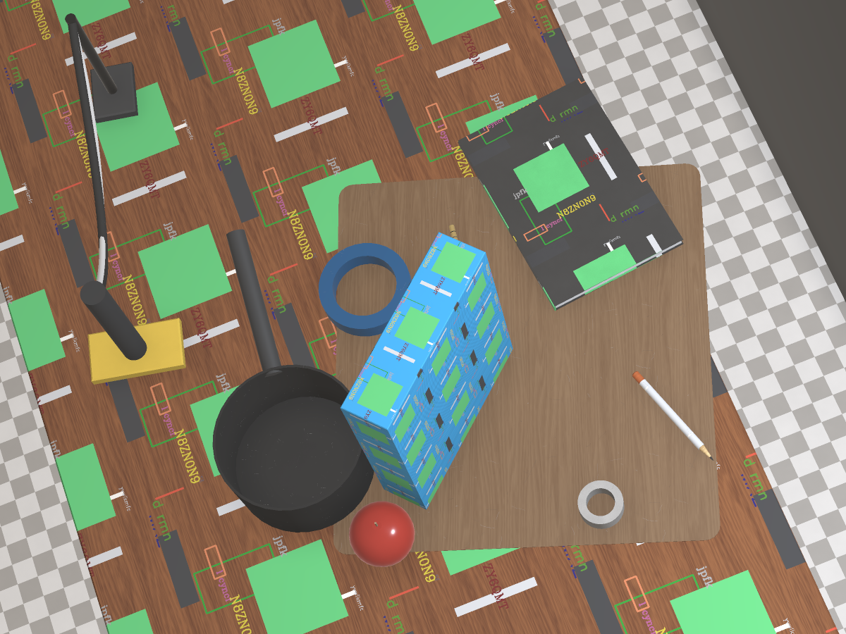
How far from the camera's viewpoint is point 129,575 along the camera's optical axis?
7.743 ft

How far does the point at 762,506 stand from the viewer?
2286mm

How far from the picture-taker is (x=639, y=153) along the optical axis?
315.9 cm

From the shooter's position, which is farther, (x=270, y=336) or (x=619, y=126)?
(x=619, y=126)

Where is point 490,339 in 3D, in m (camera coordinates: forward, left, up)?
(2.291, -0.074, -0.024)

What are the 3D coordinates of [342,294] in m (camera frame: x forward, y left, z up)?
(2.452, 0.094, 0.026)

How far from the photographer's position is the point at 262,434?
7.862 feet

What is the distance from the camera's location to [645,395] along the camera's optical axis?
2.352 metres

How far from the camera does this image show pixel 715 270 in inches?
120.89

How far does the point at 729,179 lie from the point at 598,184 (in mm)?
725

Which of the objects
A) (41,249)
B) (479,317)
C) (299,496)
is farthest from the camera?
(41,249)

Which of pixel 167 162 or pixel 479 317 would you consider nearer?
pixel 479 317

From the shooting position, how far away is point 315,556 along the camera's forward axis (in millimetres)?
2337

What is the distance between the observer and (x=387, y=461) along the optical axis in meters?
2.211

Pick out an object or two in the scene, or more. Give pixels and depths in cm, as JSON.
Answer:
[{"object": "book", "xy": [569, 193], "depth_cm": 244.5}]

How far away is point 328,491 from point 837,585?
34.18 inches

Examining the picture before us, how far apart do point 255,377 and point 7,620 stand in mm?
895

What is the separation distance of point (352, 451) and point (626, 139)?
0.985m
